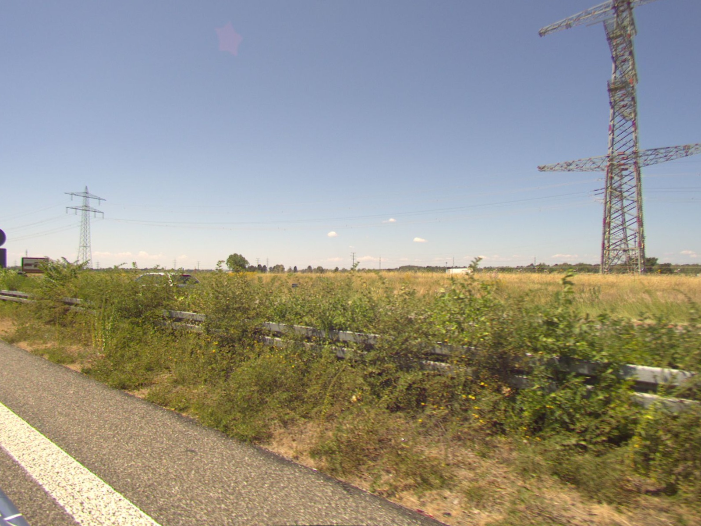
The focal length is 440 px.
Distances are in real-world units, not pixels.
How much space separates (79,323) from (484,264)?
8.92m

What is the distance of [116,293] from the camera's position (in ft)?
28.4

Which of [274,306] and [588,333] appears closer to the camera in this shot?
[588,333]

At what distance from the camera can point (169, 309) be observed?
23.7 ft

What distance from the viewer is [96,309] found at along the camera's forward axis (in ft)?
27.1

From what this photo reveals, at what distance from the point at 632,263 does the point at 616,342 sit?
92957 millimetres

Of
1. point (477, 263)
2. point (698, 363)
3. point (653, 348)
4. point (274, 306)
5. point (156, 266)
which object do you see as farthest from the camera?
point (156, 266)

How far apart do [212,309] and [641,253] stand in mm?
92573

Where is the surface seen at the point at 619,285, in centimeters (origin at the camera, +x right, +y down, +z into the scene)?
(1497, 120, 2545)

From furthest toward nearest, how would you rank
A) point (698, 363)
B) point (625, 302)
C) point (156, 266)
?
point (625, 302), point (156, 266), point (698, 363)

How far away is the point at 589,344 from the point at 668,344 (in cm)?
65

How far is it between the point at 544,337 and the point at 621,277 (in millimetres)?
30928

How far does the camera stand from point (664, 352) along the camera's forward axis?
10.6 ft

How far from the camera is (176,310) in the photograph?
7.16 metres

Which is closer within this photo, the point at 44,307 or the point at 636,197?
the point at 44,307

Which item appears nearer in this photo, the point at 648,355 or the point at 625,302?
the point at 648,355

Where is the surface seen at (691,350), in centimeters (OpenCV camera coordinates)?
(232, 58, 314)

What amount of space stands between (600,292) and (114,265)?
2298 cm

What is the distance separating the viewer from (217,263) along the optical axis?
6424 millimetres

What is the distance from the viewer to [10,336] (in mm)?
9158

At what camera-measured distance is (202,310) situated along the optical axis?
283 inches

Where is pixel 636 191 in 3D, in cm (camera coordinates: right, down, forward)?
(5184, -1271, 8295)

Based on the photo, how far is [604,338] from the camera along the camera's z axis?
345 centimetres
